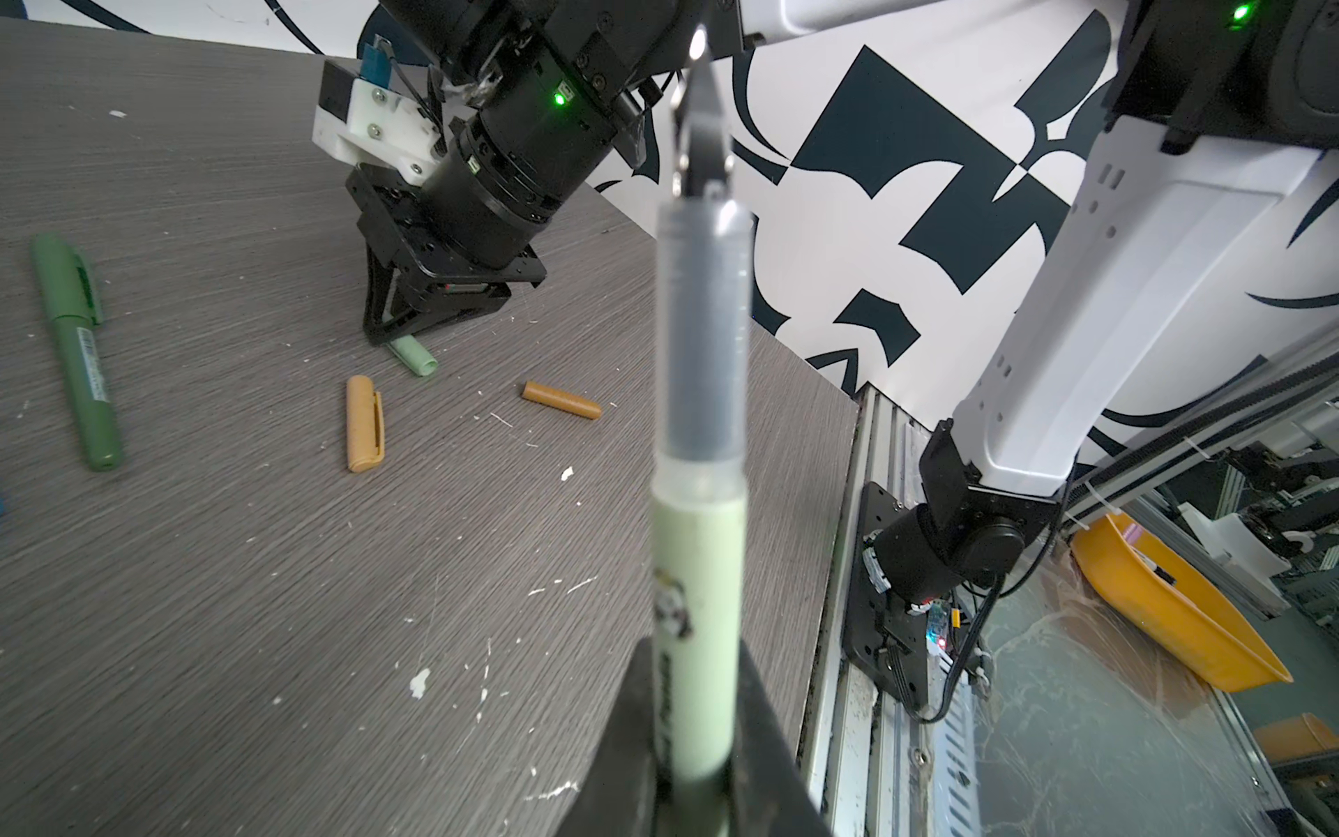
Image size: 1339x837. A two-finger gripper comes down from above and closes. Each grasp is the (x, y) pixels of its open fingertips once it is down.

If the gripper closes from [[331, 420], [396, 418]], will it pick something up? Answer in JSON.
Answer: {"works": true}

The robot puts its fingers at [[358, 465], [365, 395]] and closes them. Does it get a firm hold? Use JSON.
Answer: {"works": false, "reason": "too_narrow"}

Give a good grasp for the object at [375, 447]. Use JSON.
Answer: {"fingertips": [[356, 494], [365, 374]]}

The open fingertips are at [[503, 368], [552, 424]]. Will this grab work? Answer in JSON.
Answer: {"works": false, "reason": "slips"}

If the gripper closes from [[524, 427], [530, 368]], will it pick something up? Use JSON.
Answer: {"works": true}

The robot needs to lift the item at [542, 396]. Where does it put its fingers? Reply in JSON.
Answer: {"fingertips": [[508, 387], [610, 424]]}

